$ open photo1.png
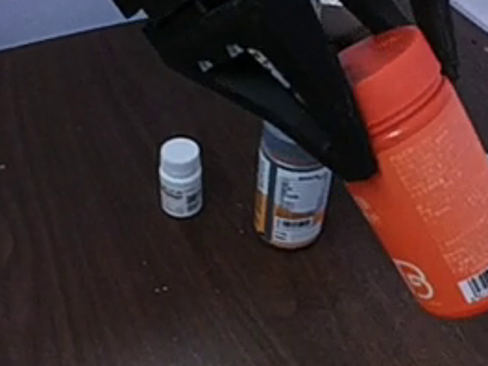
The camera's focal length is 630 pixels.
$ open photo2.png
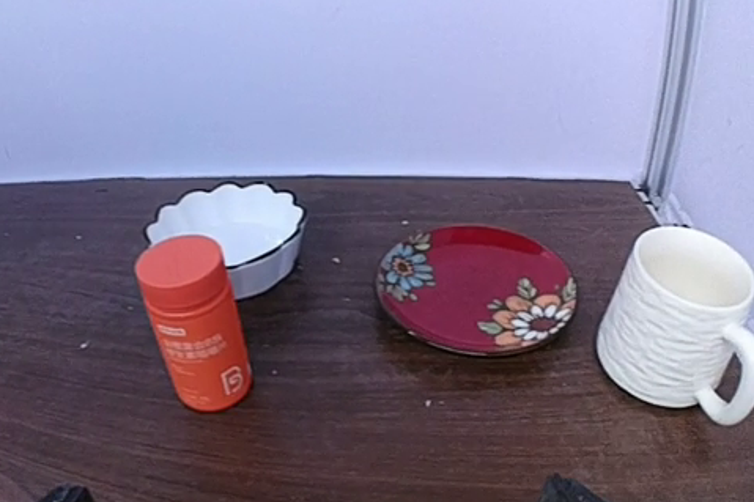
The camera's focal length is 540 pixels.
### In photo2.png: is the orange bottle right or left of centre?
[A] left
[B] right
[A] left

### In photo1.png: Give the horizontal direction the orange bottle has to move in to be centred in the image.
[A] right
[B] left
[B] left

